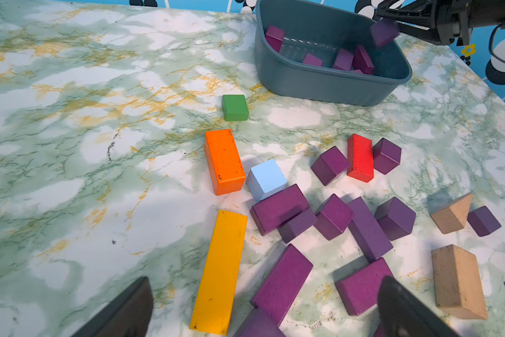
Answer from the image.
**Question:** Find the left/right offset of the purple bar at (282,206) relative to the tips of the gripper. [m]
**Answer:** right 0.024 meters

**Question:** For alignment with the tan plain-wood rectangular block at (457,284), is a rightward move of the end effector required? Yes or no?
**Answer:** yes

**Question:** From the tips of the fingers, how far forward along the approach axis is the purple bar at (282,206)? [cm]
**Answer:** 13.4 centimeters

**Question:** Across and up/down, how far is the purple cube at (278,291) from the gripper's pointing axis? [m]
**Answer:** right 0.015 meters, down 0.102 meters

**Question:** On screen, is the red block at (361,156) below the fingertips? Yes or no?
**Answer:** no

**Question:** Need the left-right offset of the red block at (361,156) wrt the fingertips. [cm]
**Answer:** right 13.5 centimeters

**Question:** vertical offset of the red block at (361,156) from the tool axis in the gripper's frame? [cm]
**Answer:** down 5.2 centimeters

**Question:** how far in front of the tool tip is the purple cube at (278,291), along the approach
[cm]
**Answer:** 6.9 centimeters

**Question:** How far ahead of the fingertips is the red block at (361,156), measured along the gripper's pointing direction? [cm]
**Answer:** 21.7 centimeters

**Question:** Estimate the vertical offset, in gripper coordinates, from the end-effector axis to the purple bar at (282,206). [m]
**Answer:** down 0.066 meters

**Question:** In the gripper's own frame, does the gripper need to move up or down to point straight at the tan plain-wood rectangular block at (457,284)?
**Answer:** down

